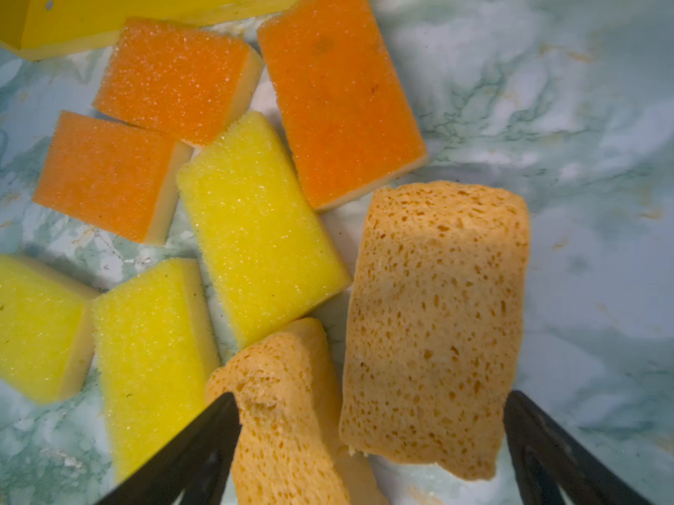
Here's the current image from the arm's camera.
the spot at pixel <290, 20> observed depth (centimetres) = 17.2
the spot at pixel <267, 480> depth estimate (centimetres) = 12.2
foreground pick, the spot at pixel <386, 223> vs the spot at pixel <206, 370> = spot at pixel <386, 223>
farther one between the spot at pixel <238, 260> and the spot at pixel <525, 428> = spot at pixel <238, 260>
the spot at pixel <358, 486> distance from viewpoint (centimetres) = 12.4
the spot at pixel <386, 223> to the spot at pixel <267, 480> dist (centimetres) = 11.3
